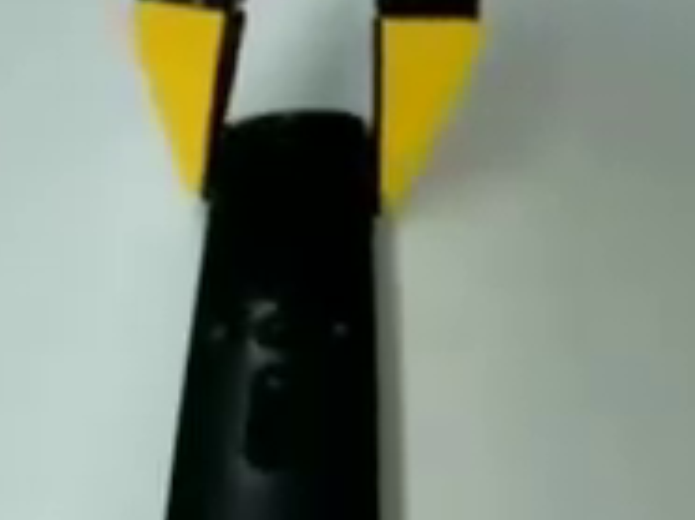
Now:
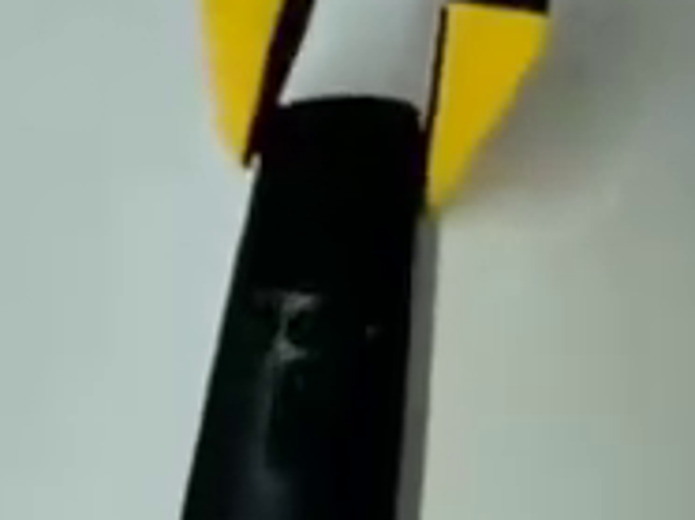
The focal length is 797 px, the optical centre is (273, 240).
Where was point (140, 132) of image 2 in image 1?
out of view
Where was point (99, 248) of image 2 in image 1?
out of view
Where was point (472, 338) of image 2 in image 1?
out of view
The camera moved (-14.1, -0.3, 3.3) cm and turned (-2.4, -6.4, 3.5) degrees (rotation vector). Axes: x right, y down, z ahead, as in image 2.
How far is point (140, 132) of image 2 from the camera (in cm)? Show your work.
Match in image 1: out of view, so can't triangulate
Depth: about 22.9 cm
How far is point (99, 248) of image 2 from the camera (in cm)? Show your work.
Match in image 1: out of view, so can't triangulate
Depth: about 20.2 cm
